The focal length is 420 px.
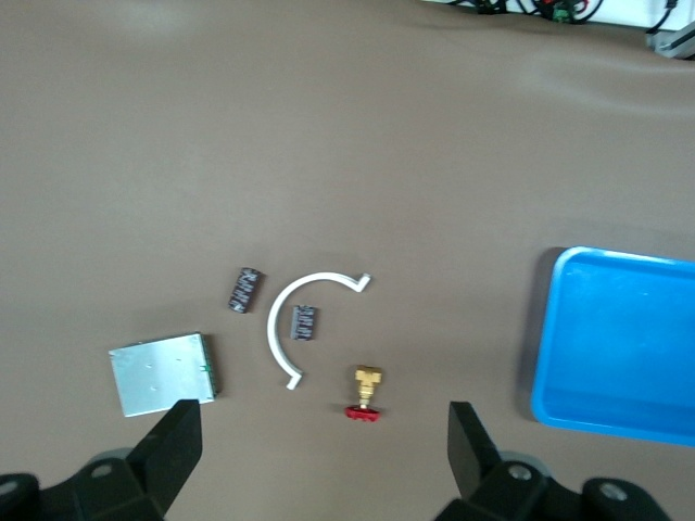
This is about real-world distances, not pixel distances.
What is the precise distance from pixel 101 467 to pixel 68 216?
0.633m

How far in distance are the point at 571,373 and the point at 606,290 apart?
0.135 meters

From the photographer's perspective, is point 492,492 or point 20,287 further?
point 20,287

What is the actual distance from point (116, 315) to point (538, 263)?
0.631 meters

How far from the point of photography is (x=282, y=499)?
638mm

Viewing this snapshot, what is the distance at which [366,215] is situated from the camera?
618mm

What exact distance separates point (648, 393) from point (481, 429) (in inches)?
26.14

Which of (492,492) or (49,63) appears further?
(49,63)

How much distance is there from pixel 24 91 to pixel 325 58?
0.439m

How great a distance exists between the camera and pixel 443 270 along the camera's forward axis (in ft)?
2.040

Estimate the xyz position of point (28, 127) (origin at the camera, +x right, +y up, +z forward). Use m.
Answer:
(-0.470, 0.201, 0.609)

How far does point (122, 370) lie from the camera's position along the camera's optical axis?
1.937ft

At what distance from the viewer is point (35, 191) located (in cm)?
61.4

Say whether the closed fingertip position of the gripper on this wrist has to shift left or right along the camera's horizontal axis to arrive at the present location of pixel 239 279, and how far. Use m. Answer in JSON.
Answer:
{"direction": "left", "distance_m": 0.148}

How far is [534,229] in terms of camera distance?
2.033 ft

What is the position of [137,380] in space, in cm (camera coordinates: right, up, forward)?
(-30.2, -16.3, 59.1)

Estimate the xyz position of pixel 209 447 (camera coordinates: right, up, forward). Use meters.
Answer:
(-0.215, -0.277, 0.634)

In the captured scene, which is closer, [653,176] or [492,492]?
[492,492]

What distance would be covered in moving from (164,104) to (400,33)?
0.358 meters

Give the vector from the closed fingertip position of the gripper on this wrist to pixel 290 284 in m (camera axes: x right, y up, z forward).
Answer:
(-0.076, 0.034, 0.436)

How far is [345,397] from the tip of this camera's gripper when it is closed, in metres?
0.486

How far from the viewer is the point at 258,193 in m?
0.616

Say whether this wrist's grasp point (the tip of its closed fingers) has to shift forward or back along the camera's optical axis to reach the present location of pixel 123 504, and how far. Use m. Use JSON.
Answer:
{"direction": "back", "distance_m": 0.078}

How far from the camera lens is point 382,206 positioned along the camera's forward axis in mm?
618

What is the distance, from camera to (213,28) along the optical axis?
0.605 metres
